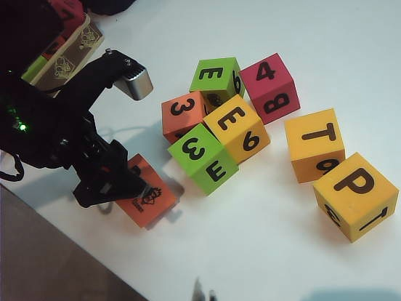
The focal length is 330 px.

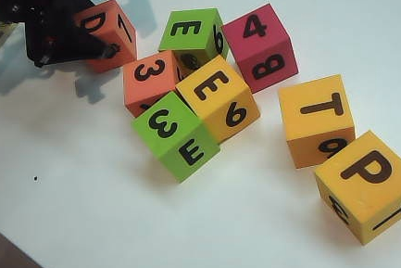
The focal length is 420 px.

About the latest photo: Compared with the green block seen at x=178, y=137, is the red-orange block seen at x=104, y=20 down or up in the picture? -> Up.
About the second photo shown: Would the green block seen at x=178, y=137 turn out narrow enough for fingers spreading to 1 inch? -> No.
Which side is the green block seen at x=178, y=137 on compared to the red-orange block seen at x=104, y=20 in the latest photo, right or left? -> Right.
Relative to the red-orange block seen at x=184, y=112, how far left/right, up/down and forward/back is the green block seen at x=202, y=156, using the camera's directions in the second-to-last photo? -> Right 1.0 inches, down 2.1 inches, back 1.5 inches.
